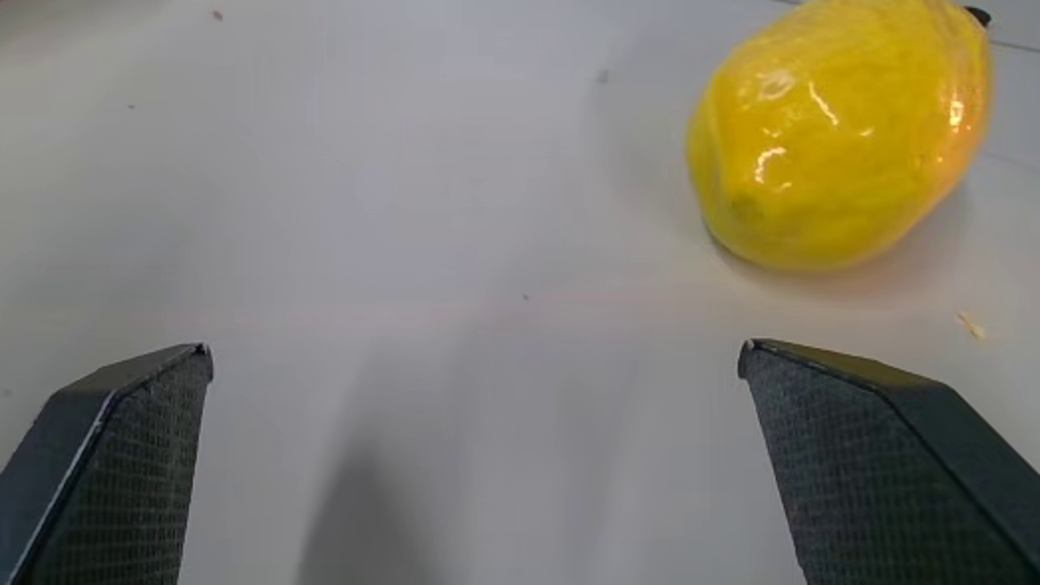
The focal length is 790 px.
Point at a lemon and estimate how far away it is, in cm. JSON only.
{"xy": [840, 122], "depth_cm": 15.0}
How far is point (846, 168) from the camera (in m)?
0.15
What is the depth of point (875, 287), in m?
0.17
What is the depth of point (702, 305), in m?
0.17
